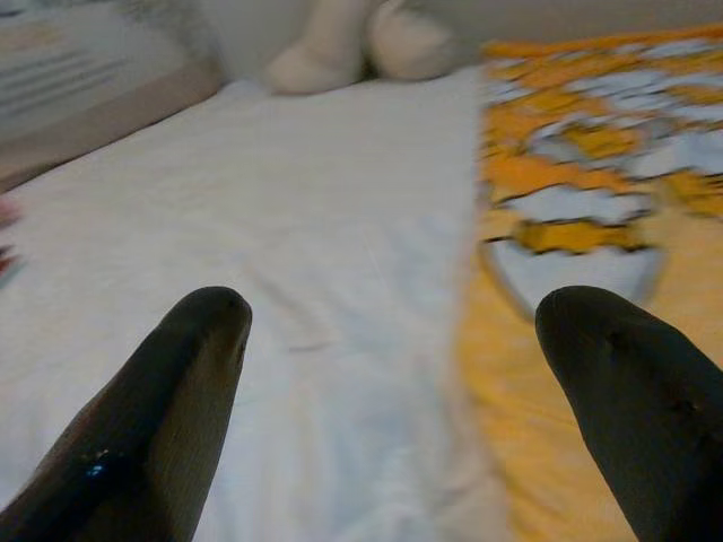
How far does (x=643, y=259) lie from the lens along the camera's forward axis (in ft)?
1.17

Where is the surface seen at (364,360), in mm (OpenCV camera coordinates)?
(3, 67, 331)

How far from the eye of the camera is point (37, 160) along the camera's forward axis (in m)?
0.87

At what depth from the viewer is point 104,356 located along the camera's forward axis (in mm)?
387

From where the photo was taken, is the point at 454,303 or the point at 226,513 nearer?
the point at 226,513

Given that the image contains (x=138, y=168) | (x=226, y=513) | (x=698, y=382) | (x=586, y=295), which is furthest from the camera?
(x=138, y=168)

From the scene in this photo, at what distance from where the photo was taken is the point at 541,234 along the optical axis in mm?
415

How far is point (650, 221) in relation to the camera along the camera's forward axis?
0.40 metres

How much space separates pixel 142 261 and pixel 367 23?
0.83 m

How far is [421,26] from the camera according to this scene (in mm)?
1046

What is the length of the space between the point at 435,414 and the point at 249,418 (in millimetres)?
123

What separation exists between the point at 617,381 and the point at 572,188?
460 millimetres

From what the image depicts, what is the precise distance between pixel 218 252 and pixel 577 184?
39.6 cm

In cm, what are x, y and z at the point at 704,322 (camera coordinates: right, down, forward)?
(22.2, 3.5, 29.6)

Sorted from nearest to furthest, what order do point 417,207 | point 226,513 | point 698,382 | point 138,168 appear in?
point 698,382, point 226,513, point 417,207, point 138,168

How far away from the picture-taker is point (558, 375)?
9.9 cm

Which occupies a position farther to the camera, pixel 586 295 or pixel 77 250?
pixel 77 250

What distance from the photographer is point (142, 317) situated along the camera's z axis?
425 millimetres

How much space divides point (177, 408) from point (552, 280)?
1.143 feet

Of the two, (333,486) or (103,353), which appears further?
(103,353)

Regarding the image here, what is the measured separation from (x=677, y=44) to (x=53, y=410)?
121.2 centimetres

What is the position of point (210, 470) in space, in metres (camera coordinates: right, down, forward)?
(-0.026, 0.036, 0.081)

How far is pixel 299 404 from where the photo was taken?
30.7cm
